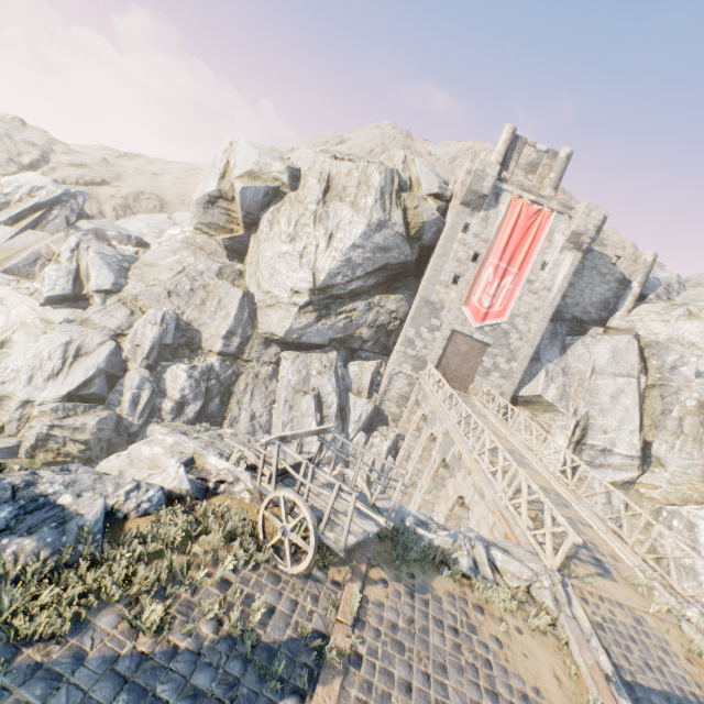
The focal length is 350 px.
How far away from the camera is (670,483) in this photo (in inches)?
835

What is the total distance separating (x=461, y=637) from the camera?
18.2ft

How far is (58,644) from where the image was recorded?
141 inches

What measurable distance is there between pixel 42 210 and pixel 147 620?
33.0 m

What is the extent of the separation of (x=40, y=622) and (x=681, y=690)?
1041cm

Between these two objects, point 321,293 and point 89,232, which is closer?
point 321,293

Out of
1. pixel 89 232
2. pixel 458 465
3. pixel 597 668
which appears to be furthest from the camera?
pixel 89 232

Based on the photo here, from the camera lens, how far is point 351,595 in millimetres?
5438

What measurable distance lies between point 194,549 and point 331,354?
21.0 m

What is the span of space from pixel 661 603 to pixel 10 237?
123 ft

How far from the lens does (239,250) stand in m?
28.3

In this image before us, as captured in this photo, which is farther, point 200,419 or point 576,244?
point 576,244

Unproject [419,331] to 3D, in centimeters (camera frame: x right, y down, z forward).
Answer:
(484, -146, 2520)

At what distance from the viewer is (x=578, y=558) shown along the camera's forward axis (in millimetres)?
9078

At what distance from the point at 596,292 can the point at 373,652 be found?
30.3 meters

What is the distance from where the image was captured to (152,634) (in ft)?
13.1

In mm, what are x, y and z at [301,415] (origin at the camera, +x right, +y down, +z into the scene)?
(-3393, 4287, 23859)

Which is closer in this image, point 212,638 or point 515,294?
point 212,638

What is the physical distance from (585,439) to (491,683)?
23.6 metres

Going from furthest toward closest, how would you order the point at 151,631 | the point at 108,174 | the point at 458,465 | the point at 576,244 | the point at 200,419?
the point at 108,174 → the point at 576,244 → the point at 200,419 → the point at 458,465 → the point at 151,631

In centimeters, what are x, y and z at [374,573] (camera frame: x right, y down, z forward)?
(39, 385, 612)

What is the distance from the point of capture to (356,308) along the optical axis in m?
25.6

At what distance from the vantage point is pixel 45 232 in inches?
999
